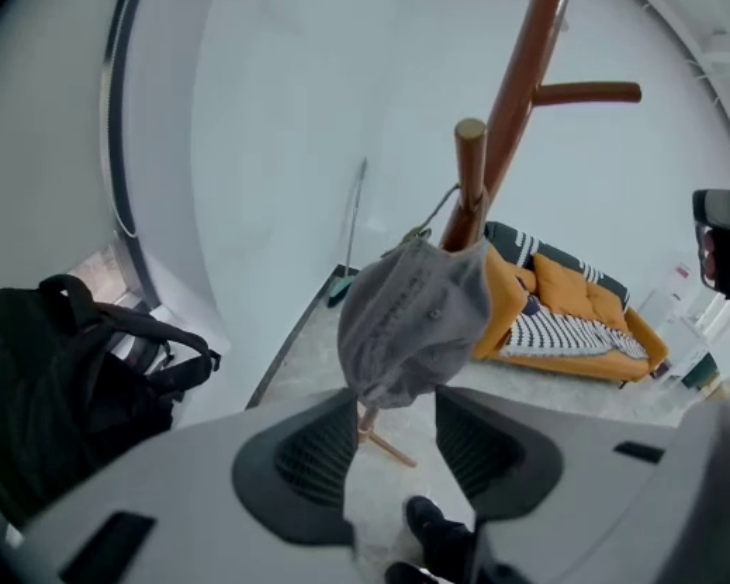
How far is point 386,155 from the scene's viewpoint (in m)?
0.979

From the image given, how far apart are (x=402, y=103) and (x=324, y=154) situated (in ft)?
1.882

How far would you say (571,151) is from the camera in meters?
0.714

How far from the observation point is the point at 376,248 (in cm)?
127.2

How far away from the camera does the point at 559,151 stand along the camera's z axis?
0.742 m

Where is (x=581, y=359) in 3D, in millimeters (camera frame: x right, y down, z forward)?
(1096, 363, 730)

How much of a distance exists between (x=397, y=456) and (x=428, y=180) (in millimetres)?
1259

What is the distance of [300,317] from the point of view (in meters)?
0.968

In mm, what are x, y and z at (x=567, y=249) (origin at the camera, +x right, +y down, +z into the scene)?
(1355, -289, 1034)

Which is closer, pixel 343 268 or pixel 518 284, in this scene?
pixel 518 284

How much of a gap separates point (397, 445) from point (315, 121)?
1093 millimetres

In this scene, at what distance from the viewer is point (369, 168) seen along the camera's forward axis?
102.6cm

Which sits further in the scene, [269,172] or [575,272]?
[575,272]

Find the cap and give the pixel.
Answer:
[417,315]

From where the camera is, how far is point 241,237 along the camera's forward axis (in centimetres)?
43.5

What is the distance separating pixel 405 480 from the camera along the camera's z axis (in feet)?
1.931

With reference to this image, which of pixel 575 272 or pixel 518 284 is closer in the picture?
pixel 518 284

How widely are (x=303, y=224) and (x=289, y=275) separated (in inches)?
7.19
